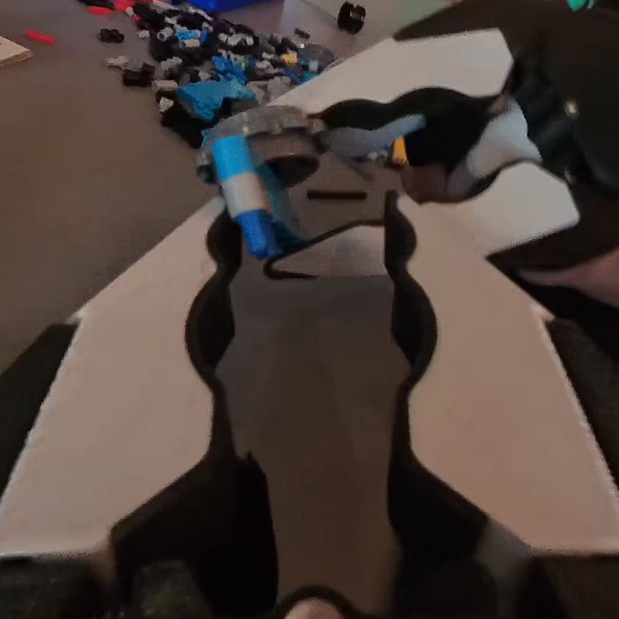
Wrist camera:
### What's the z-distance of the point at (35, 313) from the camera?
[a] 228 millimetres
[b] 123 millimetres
a

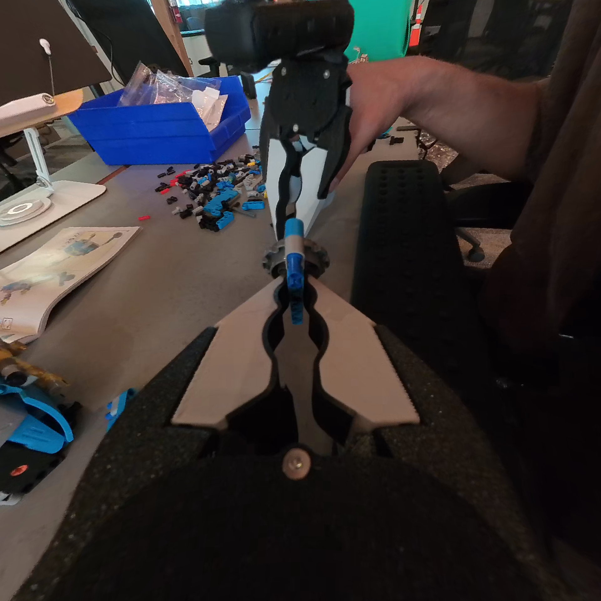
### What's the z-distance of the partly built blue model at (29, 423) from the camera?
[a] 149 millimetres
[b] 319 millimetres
a

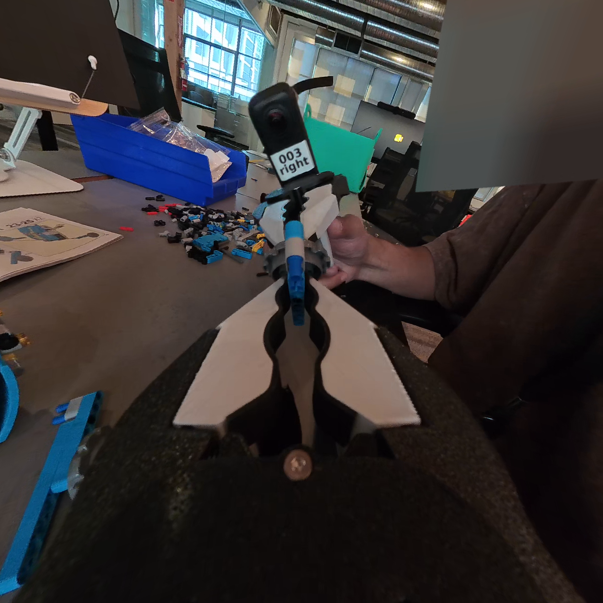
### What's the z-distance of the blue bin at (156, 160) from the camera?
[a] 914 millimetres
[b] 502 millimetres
b

